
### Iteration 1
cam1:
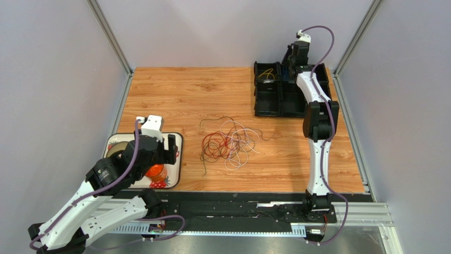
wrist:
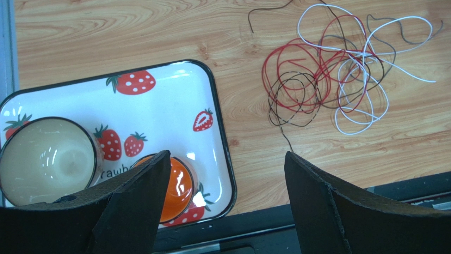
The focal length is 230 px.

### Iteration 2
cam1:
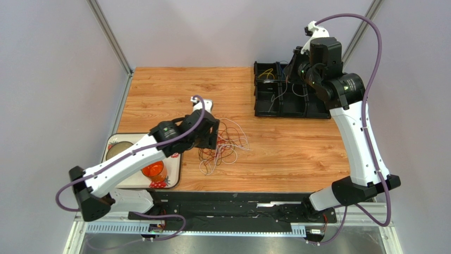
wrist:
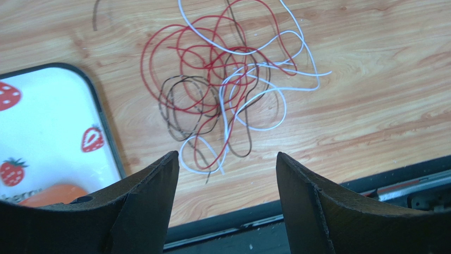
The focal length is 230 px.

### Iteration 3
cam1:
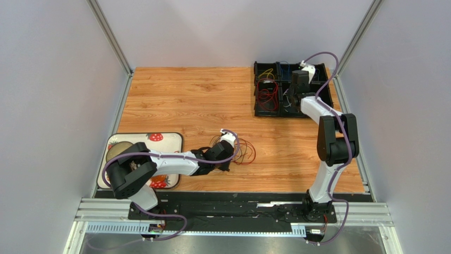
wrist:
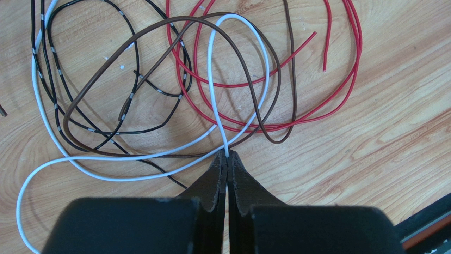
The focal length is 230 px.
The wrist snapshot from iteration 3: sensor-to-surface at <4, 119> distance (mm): 130
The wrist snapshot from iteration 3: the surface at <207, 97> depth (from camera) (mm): 146
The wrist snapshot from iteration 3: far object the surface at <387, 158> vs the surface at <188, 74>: surface at <387, 158>
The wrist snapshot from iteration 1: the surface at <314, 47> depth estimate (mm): 415
